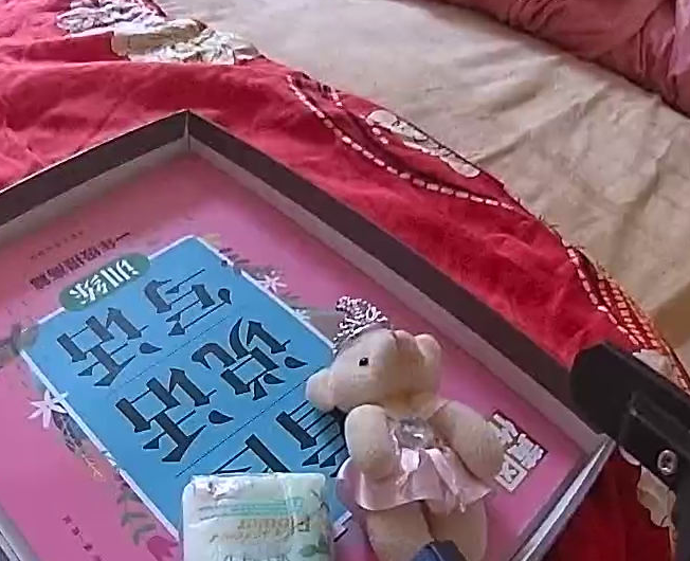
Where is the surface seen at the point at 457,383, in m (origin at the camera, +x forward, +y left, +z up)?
(0.302, -0.054, -0.047)

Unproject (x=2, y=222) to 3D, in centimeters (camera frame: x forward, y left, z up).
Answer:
(31.6, 18.2, 3.6)

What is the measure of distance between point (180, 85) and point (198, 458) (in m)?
0.282

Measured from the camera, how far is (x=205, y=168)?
0.384 meters

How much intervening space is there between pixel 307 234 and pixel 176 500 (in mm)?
170

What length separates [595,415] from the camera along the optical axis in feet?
0.472

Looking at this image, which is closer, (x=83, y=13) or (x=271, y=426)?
(x=271, y=426)

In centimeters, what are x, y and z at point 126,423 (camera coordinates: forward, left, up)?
(25.7, 9.1, -6.0)

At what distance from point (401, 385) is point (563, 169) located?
27.3 cm

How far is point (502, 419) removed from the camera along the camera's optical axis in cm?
29.0

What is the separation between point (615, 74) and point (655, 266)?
300 millimetres

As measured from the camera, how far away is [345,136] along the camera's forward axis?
0.417 metres

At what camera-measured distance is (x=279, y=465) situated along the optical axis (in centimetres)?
25.7

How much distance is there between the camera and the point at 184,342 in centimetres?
29.3

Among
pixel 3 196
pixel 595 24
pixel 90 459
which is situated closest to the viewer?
pixel 90 459

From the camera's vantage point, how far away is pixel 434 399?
0.855 feet

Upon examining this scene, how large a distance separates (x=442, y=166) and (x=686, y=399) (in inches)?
11.65

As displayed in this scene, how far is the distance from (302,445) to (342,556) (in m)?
0.052

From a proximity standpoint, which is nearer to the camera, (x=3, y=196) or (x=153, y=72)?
(x=3, y=196)

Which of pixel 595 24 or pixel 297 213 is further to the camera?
pixel 595 24

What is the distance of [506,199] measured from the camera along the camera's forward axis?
400 millimetres

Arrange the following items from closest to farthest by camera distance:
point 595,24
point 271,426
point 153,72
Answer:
1. point 271,426
2. point 153,72
3. point 595,24

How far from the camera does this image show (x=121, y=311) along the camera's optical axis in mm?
301
